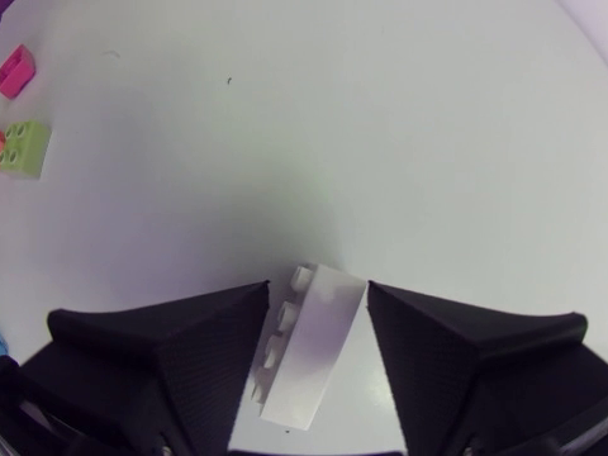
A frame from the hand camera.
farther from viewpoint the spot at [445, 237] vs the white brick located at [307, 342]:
The spot at [445, 237].
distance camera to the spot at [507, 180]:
14.5 centimetres.
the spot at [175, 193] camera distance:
12.6 centimetres.
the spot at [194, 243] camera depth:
12.5 centimetres.
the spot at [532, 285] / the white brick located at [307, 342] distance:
15.1 centimetres.
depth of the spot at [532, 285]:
13.9 centimetres.
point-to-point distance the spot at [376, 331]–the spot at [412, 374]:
3.2 centimetres.
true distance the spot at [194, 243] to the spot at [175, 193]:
2.6 centimetres.
